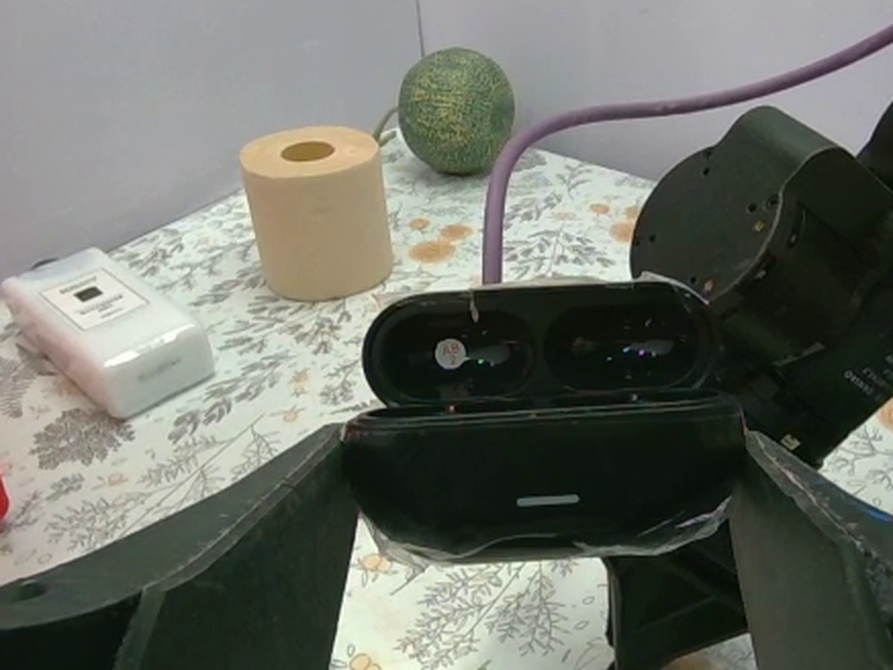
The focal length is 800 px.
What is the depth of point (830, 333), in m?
0.255
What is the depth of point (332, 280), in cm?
63.1
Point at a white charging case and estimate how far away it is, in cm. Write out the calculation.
Location: (111, 333)
Edge pixels: (66, 373), (148, 285)
Apparent size = sqrt((148 - 66)^2 + (373 - 285)^2) = 120 px
Actual size: about 8.0 cm
Distance = focal length * actual size / apparent size = 800 * 8.0 / 120 = 53.3 cm
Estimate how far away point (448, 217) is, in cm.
75.7
